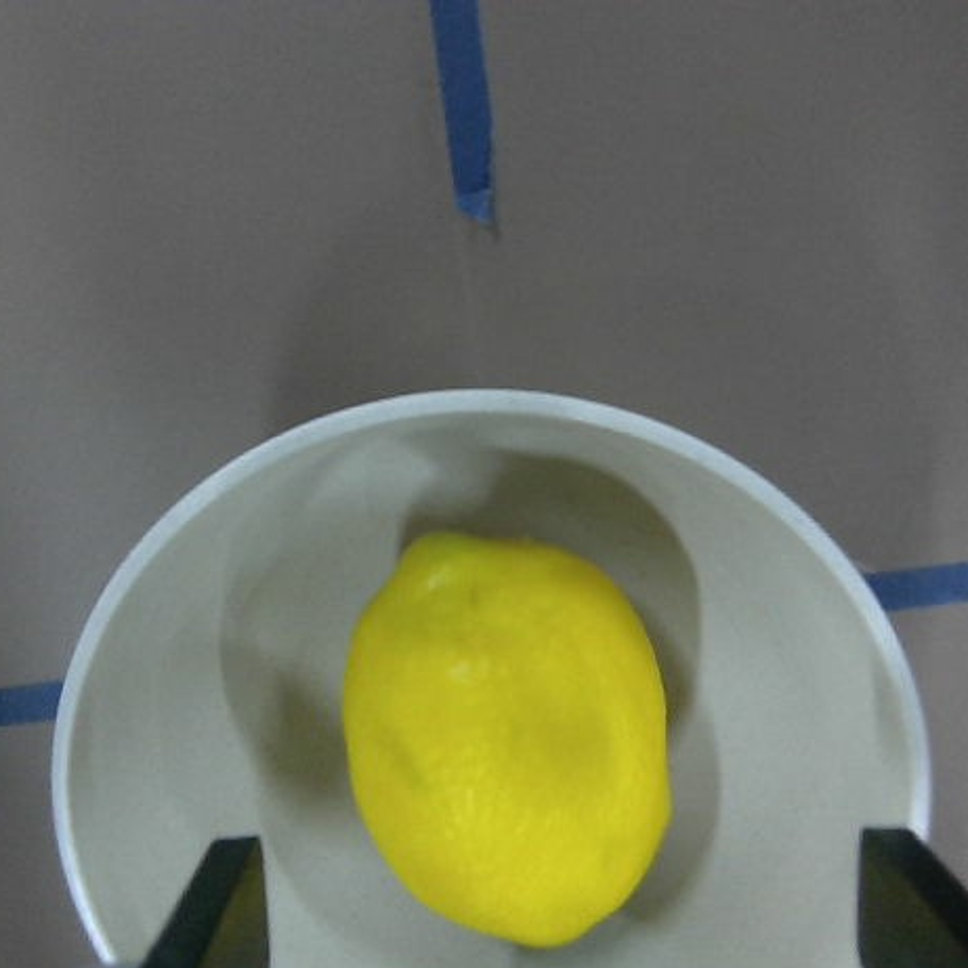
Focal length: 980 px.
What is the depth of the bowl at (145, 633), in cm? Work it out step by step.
True size ≈ 14.2 cm
Edge pixels: (61, 699), (918, 699)
Apparent size = 918 - 61 = 857 px
Distance = focal length × true size / apparent size = 980 × 14.2 / 857 = 16.2 cm
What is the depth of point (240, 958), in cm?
13.1
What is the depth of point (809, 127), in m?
0.206
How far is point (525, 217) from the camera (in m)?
0.212
